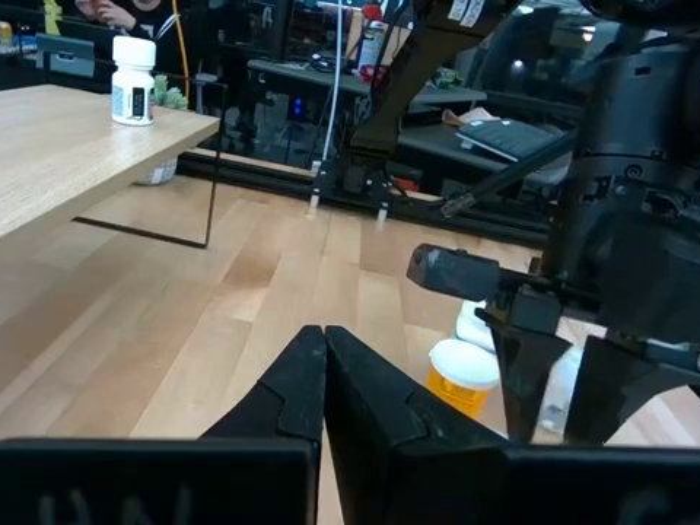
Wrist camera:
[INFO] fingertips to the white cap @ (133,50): 0.378 metres
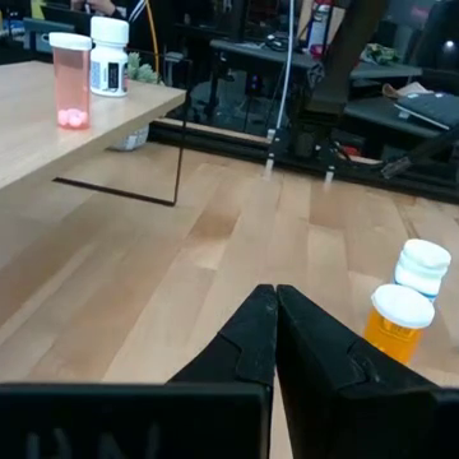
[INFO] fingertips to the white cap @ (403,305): 0.243 metres
